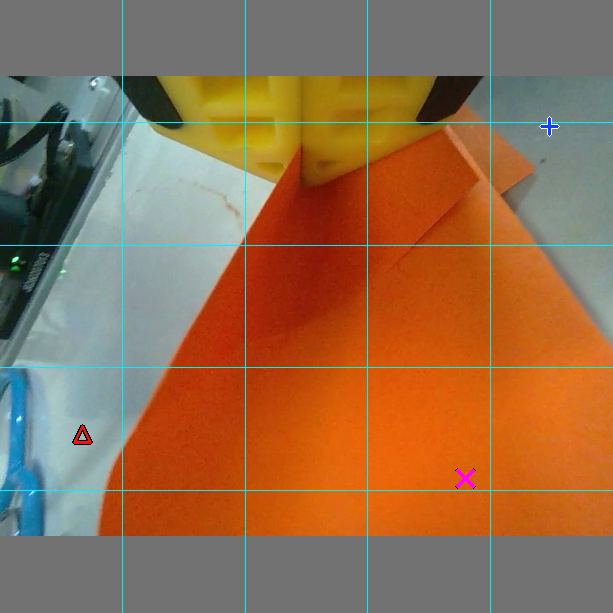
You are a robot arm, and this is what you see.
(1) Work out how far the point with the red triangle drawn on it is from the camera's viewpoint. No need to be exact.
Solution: The point with the red triangle drawn on it sits about 18 cm away.
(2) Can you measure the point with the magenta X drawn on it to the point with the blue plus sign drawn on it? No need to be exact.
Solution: approx 6 cm
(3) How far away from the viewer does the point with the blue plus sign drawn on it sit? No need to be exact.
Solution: It's roughly 6 cm from the lens.
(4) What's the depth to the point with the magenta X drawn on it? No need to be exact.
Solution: Maybe 6 cm.
